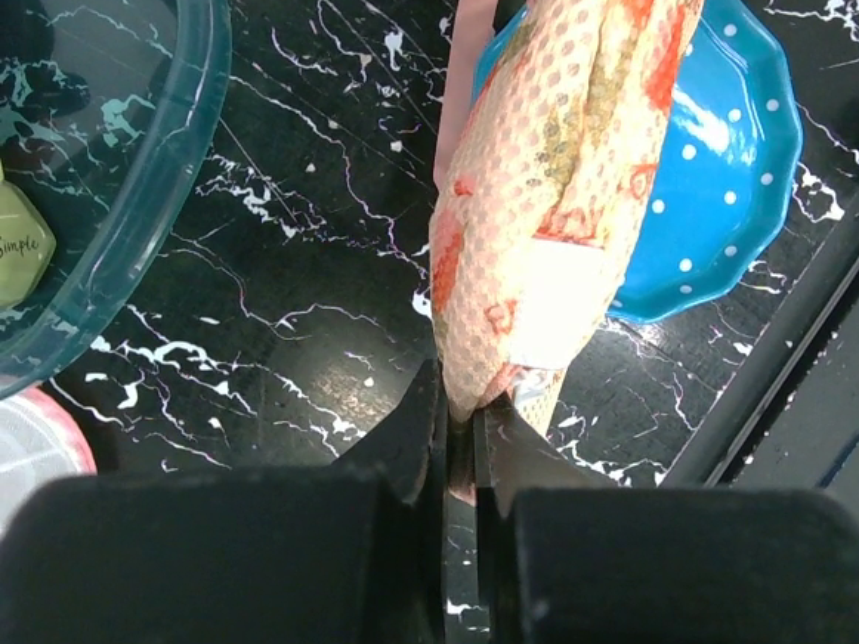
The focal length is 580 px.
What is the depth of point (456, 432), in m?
0.10
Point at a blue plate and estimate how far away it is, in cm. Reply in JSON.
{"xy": [732, 167], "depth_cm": 34.3}
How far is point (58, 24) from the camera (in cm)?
29.1
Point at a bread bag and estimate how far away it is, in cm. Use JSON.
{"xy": [569, 152], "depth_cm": 9.5}
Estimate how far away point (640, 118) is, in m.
0.10
